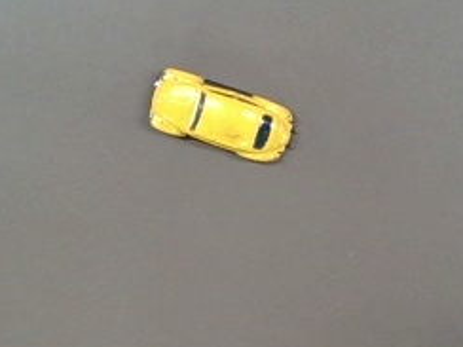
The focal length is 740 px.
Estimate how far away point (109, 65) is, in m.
0.564
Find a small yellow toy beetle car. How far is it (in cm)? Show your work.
Pixel: (221, 114)
Opposite edges: (151, 94), (292, 141)
Apparent span = sqrt((292 - 151)**2 + (141 - 94)**2) = 149 px
True span ~ 11.0 cm
Depth = focal length * true span / apparent span = 740 * 11.0 / 149 = 54.6 cm
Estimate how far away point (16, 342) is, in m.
0.607
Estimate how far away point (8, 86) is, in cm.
57.1
